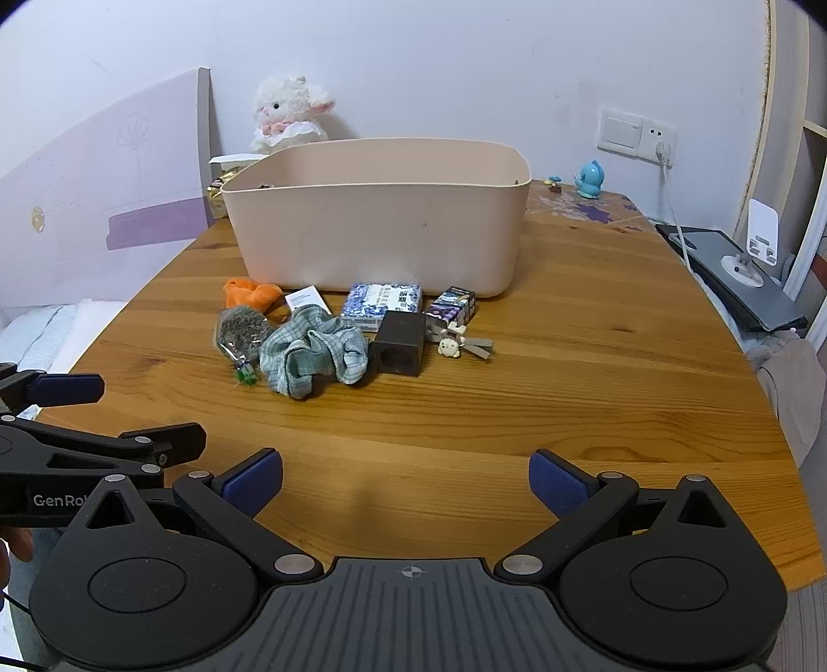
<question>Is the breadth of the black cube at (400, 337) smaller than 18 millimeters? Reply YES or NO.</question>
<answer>NO</answer>
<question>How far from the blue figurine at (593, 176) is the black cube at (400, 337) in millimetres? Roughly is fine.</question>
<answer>about 544 millimeters</answer>
